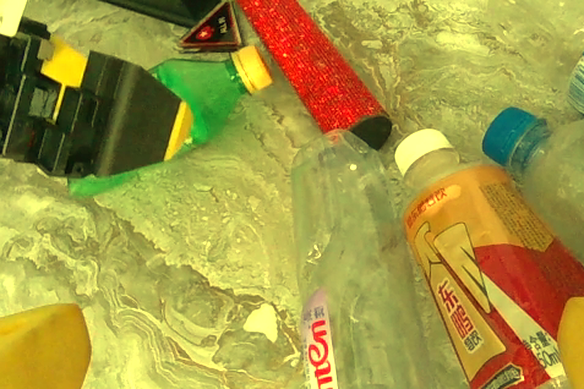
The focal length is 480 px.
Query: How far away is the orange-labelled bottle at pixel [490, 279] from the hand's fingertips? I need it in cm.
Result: 11.1 centimetres
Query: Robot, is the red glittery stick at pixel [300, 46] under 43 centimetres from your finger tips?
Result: yep
